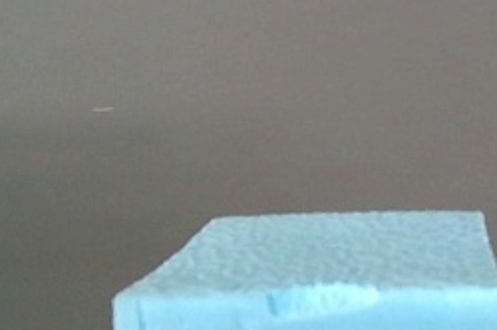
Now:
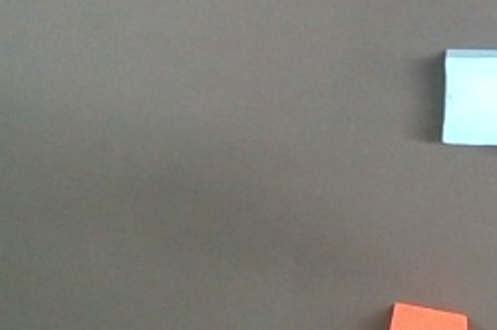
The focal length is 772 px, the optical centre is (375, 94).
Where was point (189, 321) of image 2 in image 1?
hidden
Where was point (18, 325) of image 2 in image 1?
out of view
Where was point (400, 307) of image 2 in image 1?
out of view
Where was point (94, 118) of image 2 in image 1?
[240, 126]
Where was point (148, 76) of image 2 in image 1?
[291, 68]
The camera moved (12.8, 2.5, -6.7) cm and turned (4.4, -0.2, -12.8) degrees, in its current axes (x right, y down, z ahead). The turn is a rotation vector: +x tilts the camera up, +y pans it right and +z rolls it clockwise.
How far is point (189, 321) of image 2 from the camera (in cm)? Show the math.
In image 1: hidden, so can't triangulate
Estimated depth: about 66.2 cm
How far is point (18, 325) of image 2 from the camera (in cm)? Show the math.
In image 1: out of view, so can't triangulate
Estimated depth: about 67.9 cm
